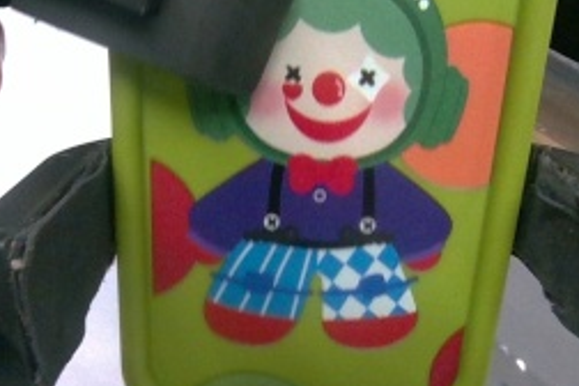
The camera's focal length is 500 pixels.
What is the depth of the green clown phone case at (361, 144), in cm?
8.2
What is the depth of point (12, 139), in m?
0.312
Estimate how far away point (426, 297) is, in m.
0.087
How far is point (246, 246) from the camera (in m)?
0.086
